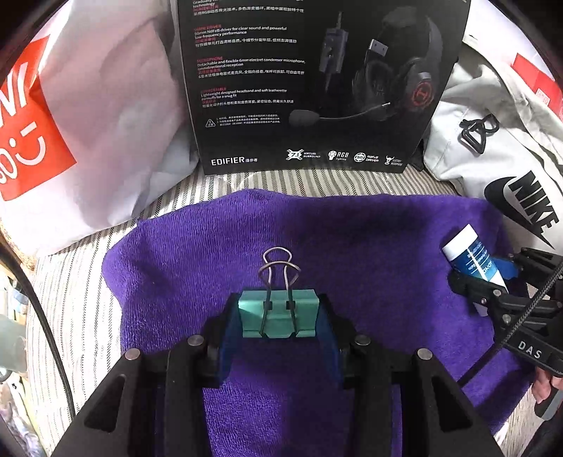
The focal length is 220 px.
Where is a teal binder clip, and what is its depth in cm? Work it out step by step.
Location: (270, 313)
Edges: (243, 291), (315, 293)
Apparent size = √((315 − 243)² + (293 − 291)²) = 72 px
True size ≈ 3.8 cm
Distance from the camera = focal length × true size ÷ apparent size = 220 × 3.8 ÷ 72 = 11.6 cm
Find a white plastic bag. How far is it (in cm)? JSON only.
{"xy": [110, 134], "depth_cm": 8.3}
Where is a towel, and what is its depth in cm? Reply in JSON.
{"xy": [372, 252], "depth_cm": 14.4}
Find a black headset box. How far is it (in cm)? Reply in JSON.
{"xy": [290, 83], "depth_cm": 11.6}
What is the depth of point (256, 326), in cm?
11.0
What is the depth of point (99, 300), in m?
0.121
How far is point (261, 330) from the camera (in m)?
0.110
